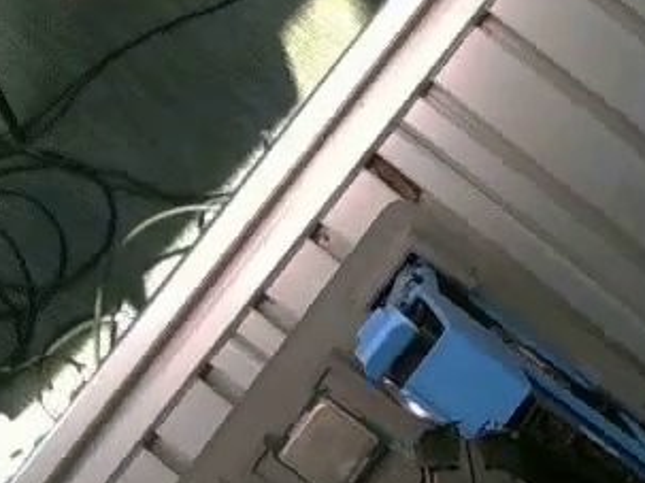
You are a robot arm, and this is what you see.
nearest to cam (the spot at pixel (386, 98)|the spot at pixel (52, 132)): The spot at pixel (386, 98)
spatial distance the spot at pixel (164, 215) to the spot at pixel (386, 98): 0.89m
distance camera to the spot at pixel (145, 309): 0.39m
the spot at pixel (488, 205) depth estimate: 0.36m
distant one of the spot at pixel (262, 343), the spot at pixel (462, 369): The spot at pixel (262, 343)
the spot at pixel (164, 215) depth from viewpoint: 1.23m
